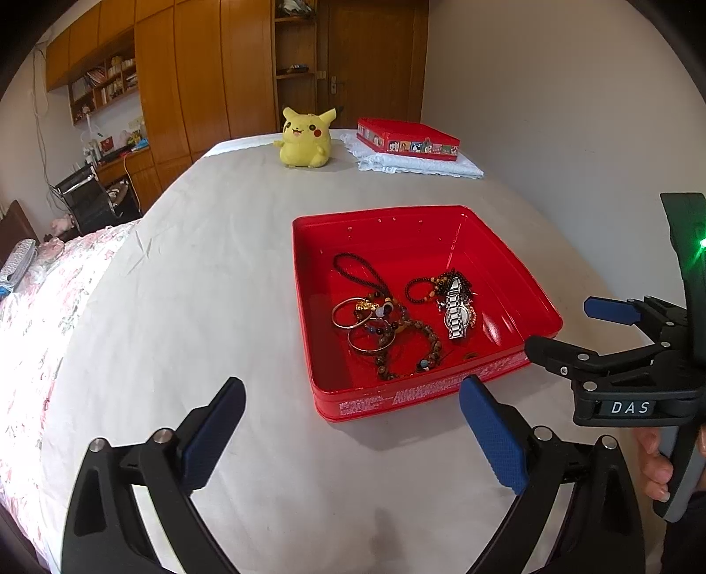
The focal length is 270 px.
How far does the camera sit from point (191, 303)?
0.305 m

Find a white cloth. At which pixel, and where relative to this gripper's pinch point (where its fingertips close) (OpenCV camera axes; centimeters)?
[419,166], offset (16.7, -37.3, 47.8)

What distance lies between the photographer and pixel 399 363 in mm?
263

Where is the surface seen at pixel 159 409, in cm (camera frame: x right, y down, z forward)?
(-19.8, 11.1, 20.9)

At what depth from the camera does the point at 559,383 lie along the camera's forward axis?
23.7cm

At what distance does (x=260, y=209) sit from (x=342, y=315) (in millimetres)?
295

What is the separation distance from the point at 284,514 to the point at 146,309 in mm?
310

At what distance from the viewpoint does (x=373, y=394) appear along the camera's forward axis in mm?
186

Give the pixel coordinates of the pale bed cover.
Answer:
(212, 283)

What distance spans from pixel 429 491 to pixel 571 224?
125.0 centimetres

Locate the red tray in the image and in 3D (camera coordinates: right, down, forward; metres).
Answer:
(422,396), at (0.059, 0.082, 0.216)

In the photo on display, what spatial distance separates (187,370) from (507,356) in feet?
1.028

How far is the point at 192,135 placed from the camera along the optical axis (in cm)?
154.1

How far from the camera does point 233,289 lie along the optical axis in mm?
323

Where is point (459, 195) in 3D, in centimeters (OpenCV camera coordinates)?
(23.7, -23.6, 54.3)

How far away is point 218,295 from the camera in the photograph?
31.5 centimetres

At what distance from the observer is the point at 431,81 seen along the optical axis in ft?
5.844

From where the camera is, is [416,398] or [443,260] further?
[443,260]

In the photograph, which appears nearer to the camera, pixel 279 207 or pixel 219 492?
pixel 219 492

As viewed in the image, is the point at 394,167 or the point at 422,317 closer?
the point at 422,317

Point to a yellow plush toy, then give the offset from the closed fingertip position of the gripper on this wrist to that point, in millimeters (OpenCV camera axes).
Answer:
(305, 139), offset (-111, -404, 407)
